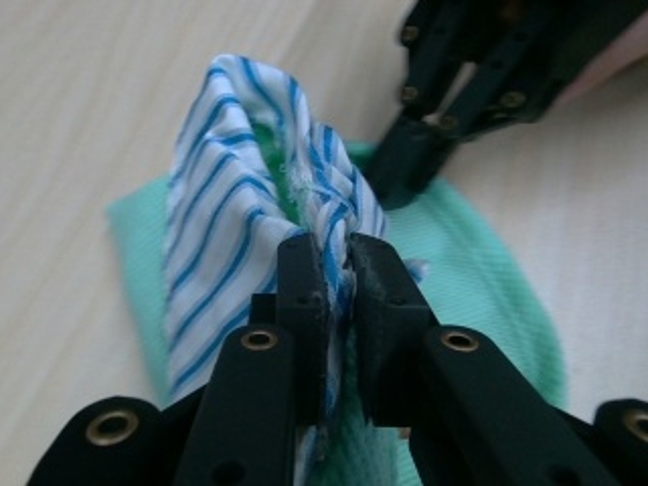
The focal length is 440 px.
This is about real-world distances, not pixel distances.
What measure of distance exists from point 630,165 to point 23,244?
0.923 ft

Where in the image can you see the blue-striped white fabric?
[233,215]

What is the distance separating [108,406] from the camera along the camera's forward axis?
58 millimetres

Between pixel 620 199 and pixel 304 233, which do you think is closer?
pixel 304 233

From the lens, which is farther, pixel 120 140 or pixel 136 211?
pixel 120 140

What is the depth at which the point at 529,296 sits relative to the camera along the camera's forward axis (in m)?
0.179

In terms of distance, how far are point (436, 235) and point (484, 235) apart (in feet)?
0.065

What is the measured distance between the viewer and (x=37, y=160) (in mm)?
216

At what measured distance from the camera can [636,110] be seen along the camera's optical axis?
218 millimetres

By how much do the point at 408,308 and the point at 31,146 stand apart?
23.2cm

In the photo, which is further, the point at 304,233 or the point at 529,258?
the point at 529,258

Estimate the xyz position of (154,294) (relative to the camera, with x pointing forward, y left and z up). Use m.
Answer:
(0.182, 0.072, -0.022)

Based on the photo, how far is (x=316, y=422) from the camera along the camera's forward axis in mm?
77

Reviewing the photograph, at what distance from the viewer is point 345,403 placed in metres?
0.087

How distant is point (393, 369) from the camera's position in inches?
3.02

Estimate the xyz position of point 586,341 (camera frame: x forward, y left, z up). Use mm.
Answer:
(173, -99, -37)

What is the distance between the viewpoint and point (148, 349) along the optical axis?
17.3cm

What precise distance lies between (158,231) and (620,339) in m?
0.192
